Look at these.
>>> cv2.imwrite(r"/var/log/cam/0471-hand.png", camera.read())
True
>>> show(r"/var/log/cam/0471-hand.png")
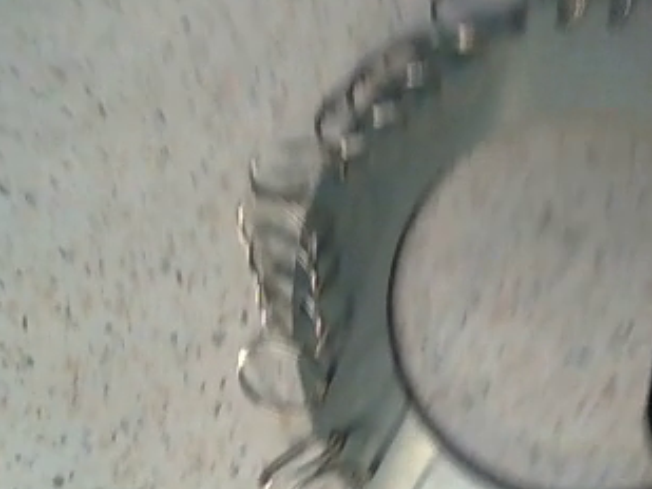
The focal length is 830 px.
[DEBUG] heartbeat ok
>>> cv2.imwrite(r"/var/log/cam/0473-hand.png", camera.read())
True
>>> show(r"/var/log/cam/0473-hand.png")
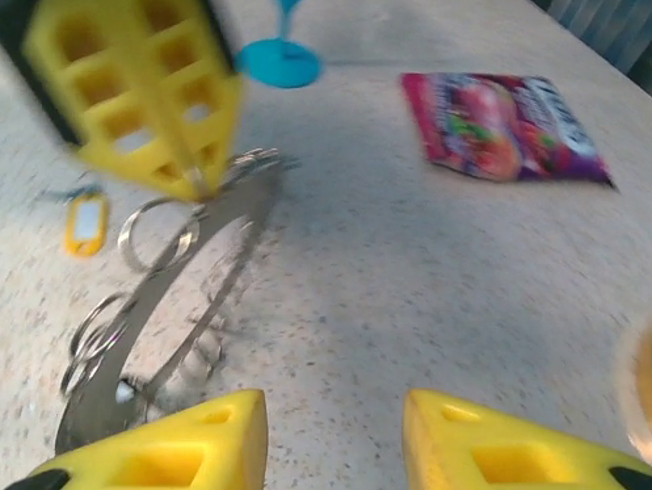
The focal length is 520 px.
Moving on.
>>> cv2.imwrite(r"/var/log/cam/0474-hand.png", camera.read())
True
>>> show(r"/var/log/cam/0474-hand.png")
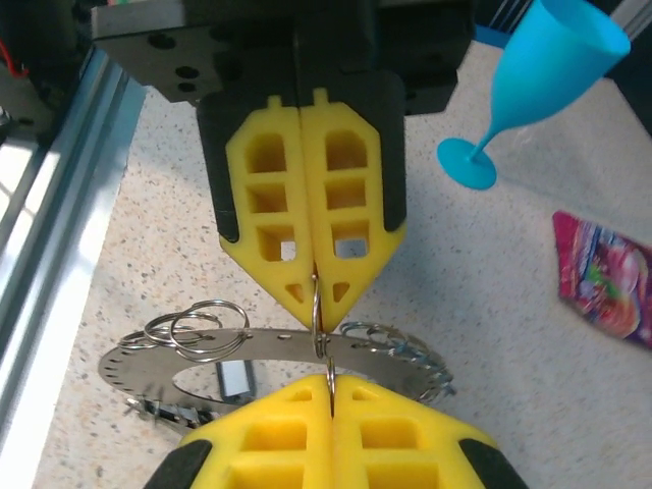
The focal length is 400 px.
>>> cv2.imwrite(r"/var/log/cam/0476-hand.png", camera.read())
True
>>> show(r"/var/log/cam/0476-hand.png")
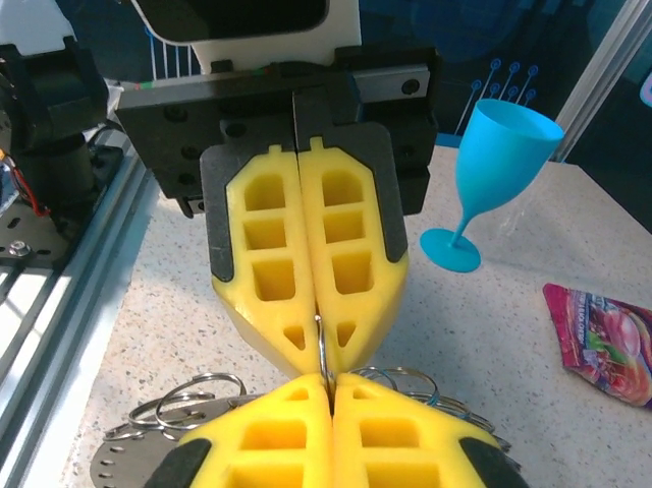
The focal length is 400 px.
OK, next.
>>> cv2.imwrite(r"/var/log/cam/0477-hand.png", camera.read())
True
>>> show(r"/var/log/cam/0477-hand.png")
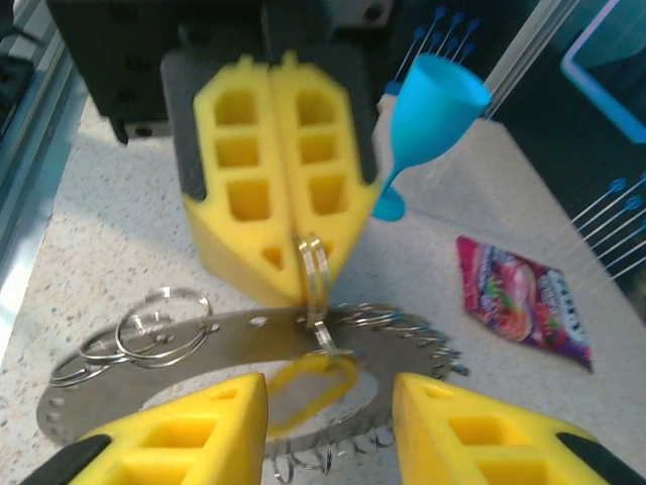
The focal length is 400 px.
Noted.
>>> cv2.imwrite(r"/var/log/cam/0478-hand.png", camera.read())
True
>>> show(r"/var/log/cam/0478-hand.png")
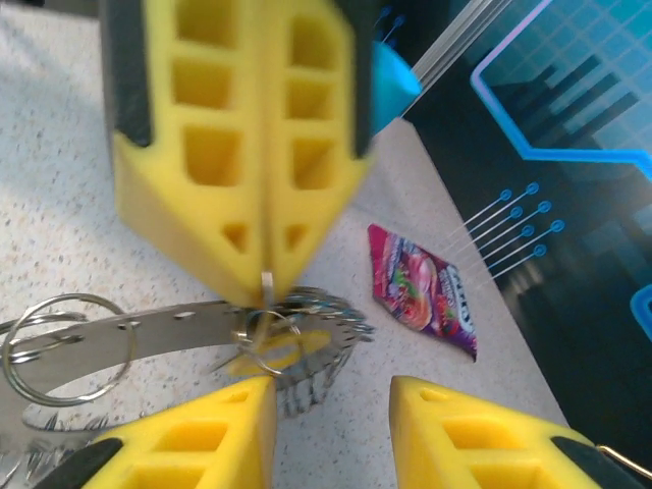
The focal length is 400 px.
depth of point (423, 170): 28.9in.
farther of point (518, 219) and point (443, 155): Point (443, 155).
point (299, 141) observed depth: 3.1in.
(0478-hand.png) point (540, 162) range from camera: 24.5in.
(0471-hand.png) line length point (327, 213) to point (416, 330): 1.5in.
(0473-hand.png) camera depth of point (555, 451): 2.7in.
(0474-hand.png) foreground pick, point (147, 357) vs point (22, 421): Point (147, 357).
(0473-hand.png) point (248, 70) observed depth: 17.6in.
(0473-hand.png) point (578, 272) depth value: 14.3in.
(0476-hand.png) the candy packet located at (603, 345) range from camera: 14.4in.
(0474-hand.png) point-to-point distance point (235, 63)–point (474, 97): 19.5in.
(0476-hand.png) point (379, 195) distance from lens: 4.3in.
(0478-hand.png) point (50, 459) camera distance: 8.1in.
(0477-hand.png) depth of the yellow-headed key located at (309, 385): 4.6in.
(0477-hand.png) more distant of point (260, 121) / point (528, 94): Point (528, 94).
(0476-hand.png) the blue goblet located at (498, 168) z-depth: 14.1in.
